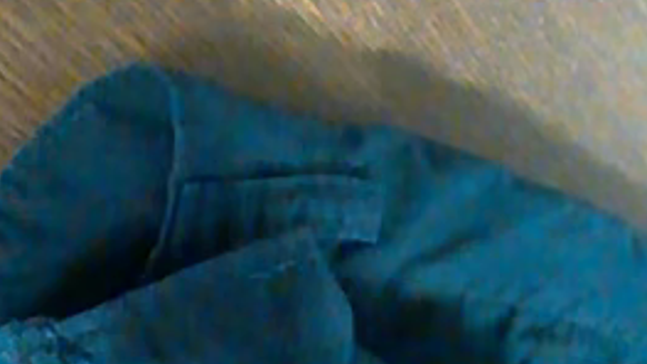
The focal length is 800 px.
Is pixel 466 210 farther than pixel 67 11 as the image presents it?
Yes

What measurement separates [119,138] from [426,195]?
7.7 cm

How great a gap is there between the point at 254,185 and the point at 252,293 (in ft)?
0.07

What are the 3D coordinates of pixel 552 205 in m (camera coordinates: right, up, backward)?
(0.057, -0.006, -0.215)

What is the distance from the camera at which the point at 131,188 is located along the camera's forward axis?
14.2cm

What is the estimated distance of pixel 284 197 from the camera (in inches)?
6.34

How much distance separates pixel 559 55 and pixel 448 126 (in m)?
0.04

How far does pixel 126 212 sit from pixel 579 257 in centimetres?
13.3

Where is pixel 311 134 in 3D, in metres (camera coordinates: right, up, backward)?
(-0.003, 0.010, -0.165)

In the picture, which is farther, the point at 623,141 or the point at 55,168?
the point at 623,141

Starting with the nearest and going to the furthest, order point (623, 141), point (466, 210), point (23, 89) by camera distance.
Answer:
1. point (23, 89)
2. point (466, 210)
3. point (623, 141)

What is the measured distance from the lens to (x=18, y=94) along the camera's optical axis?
0.424 feet

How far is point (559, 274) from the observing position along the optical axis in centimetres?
22.3

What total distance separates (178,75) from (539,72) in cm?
10.2

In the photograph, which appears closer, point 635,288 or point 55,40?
point 55,40

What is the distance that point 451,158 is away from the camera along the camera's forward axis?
0.632 ft

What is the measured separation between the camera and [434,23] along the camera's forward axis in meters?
0.18

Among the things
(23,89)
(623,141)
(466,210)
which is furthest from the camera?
(623,141)

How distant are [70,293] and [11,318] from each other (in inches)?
0.46

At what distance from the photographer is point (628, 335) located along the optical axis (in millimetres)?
248

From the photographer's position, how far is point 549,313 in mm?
226

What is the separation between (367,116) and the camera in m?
0.18

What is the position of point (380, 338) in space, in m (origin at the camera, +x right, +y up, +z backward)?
(0.013, -0.037, -0.194)
